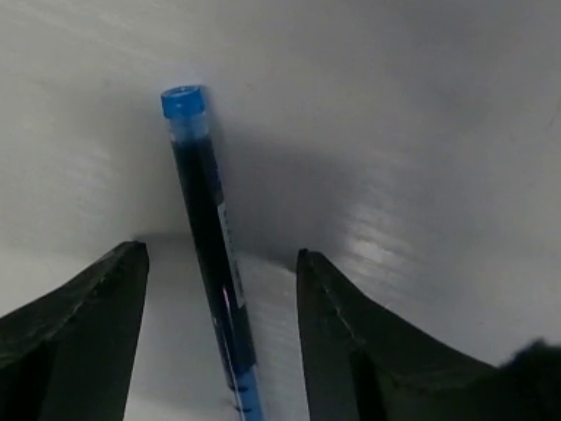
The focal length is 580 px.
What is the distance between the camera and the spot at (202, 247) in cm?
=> Approximately 14.4 centimetres.
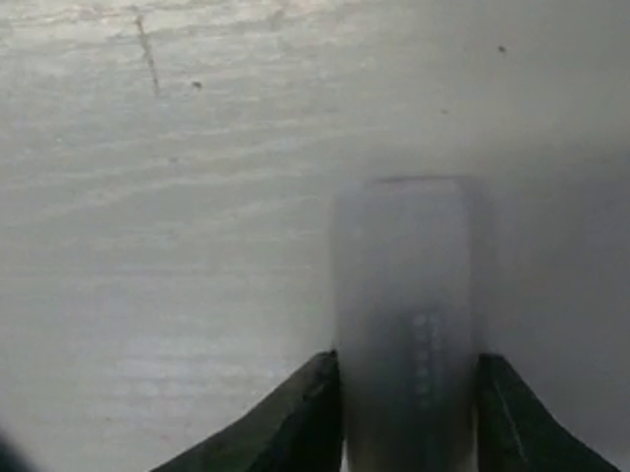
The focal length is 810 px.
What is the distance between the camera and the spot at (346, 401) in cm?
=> Approximately 15.0 centimetres.
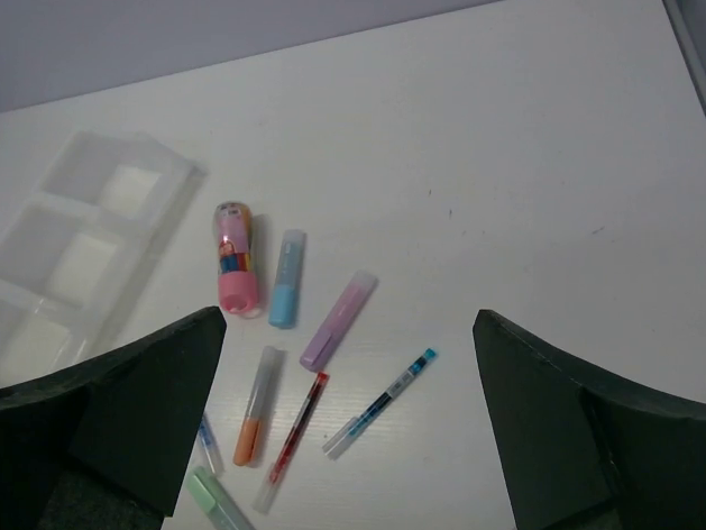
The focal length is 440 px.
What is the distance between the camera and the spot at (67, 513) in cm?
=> Approximately 7.7 centimetres.
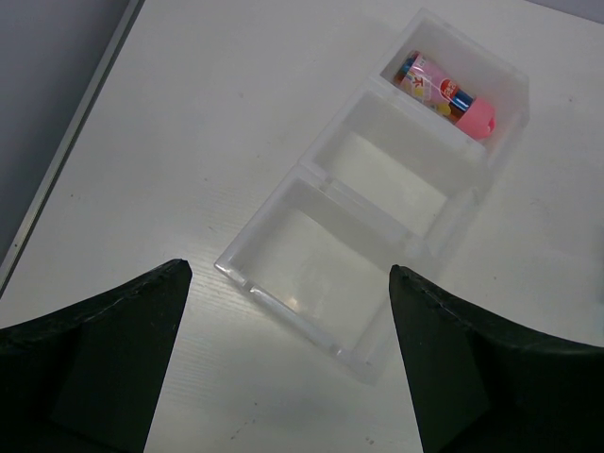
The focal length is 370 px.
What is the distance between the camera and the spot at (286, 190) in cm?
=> Approximately 33.6 centimetres.
